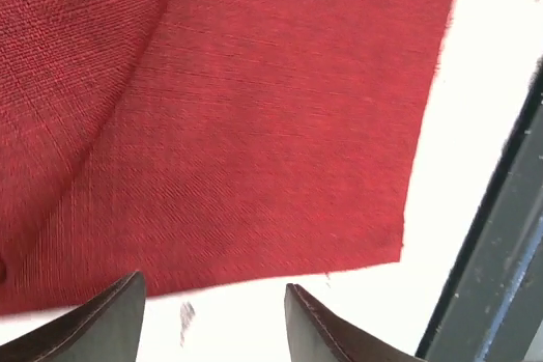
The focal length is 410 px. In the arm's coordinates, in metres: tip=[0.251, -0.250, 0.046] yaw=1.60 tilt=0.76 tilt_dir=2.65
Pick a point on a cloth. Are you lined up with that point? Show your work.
Cloth: pixel (199, 138)
Spot straight below the gripper: (187, 273)
Offset right in the picture ≈ 0.006 m
Offset up in the picture ≈ 0.055 m
Picture right, in the arm's axes = (cos(yaw), sin(yaw)) = (cos(1.60), sin(1.60)) = (-0.029, 1.000)
Picture up, in the arm's axes = (-sin(yaw), cos(yaw)) = (-1.000, -0.029)
Move = offset right × picture right + offset up × picture up = 0.006 × (-0.029, 1.000) + 0.055 × (-1.000, -0.029) = (-0.055, 0.004) m
Target = tip + move = (0.251, -0.250) + (-0.055, 0.004) = (0.196, -0.246) m
Length of the move = √((-0.055)² + 0.004²) = 0.055 m
Lined up (within 0.02 m)? 0.055 ≥ 0.02, so no
